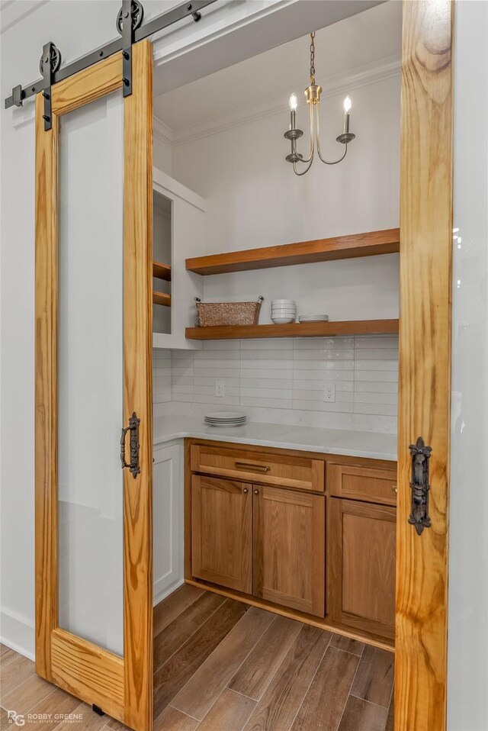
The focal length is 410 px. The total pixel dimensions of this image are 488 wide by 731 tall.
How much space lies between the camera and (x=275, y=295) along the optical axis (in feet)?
8.66

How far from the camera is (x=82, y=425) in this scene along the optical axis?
1.61 meters

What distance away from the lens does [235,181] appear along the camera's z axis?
2803 mm

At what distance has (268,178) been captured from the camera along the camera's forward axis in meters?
2.68

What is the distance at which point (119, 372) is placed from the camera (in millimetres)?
1487

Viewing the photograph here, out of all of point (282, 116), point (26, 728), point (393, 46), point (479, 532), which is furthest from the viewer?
point (282, 116)

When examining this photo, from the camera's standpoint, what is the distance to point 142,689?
1397 mm

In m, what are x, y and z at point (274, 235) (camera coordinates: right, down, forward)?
(0.20, -0.84, 2.66)

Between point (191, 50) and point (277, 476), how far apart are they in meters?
1.82

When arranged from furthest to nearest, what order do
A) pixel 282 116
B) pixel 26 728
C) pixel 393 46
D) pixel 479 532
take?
1. pixel 282 116
2. pixel 393 46
3. pixel 26 728
4. pixel 479 532

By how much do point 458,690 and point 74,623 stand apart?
137 centimetres

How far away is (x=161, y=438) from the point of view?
2.22m

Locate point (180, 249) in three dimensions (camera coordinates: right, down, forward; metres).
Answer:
(-0.40, -0.73, 2.61)

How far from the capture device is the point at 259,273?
8.86ft

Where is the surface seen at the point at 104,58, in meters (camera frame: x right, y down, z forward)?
(-0.50, -1.10, 1.47)

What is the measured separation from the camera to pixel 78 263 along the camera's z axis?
63.0 inches

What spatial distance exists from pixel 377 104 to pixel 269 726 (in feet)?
9.77

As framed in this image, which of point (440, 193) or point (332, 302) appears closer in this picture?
point (440, 193)

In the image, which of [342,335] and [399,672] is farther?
[342,335]

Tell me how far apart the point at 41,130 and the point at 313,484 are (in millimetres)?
1950

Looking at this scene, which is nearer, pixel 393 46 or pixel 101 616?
pixel 101 616

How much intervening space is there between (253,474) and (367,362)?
0.89 m

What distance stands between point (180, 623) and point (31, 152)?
91.0 inches
